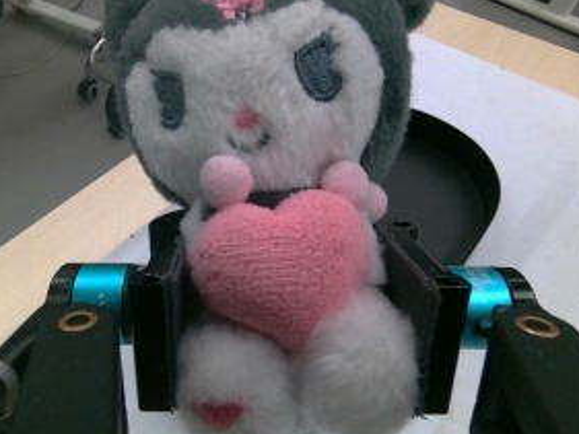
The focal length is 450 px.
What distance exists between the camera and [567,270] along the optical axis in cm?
34.5

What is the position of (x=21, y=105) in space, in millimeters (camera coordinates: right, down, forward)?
(-887, -371, 1381)

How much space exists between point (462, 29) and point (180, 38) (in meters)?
0.593

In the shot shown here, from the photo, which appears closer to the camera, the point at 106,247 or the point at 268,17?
the point at 268,17

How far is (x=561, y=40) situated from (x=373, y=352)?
2077mm

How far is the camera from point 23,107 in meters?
1.372

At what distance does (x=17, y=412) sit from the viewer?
4.7 centimetres

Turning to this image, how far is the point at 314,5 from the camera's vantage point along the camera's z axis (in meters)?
0.066

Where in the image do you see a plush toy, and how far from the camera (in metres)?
(266, 173), 0.066 metres

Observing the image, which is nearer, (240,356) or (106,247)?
(240,356)

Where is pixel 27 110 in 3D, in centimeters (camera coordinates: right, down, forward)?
(-85.8, -35.3, 136.9)

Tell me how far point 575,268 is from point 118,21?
1.186 feet

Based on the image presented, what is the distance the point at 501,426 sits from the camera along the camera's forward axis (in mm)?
72

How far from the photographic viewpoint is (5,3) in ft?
5.676

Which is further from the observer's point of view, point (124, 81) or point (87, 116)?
point (87, 116)

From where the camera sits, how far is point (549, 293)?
1.092 feet

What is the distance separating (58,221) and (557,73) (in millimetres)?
542

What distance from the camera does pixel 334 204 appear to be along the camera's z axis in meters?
0.066
